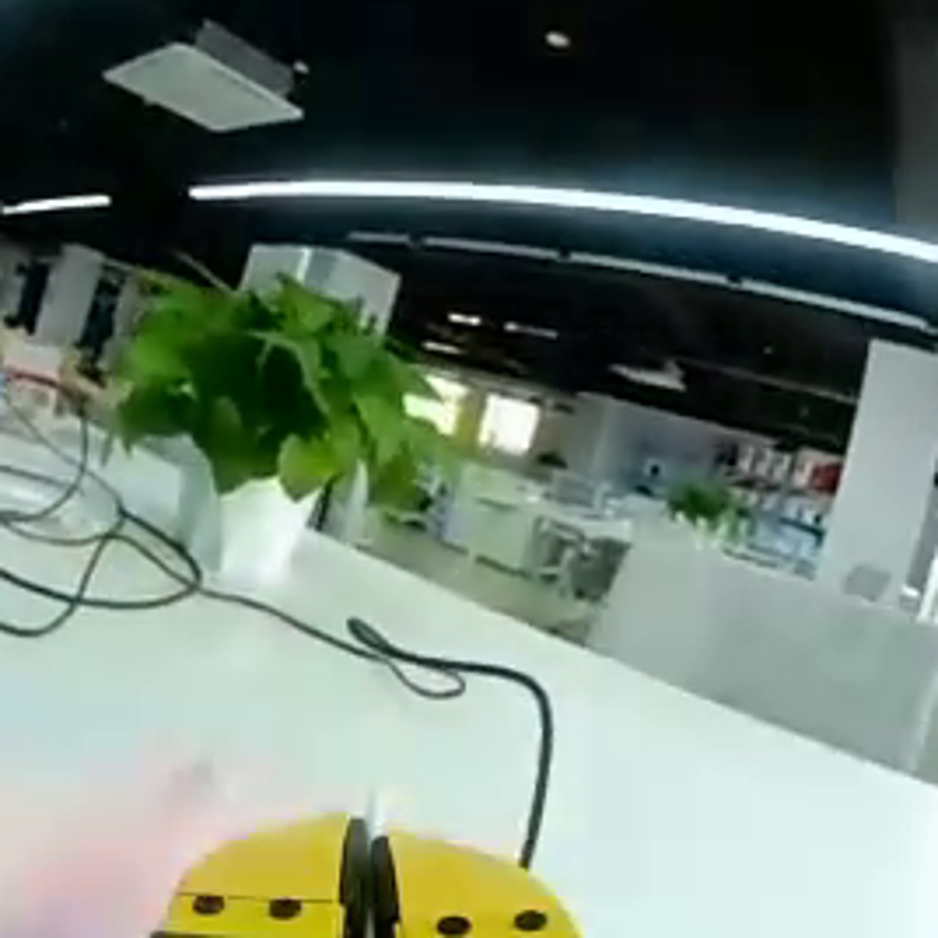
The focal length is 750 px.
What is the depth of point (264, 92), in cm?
361.1
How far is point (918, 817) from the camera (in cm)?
49.0
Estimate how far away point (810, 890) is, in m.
0.354
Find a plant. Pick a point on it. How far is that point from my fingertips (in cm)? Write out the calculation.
Where the fingertips would meet: pixel (466, 775), depth ≈ 12.8 cm
Plant: pixel (285, 393), depth ≈ 68.0 cm
Forward = object depth − fingertip depth = 68.0 − 12.8 = 55.2 cm
Right of the fingertips ≈ -12.2 cm
Down from the fingertips ≈ -12.8 cm
Total distance = √(forward² + right² + down²) = √(55.2² + (-12.2)² + (-12.8)²) = 58.0 cm
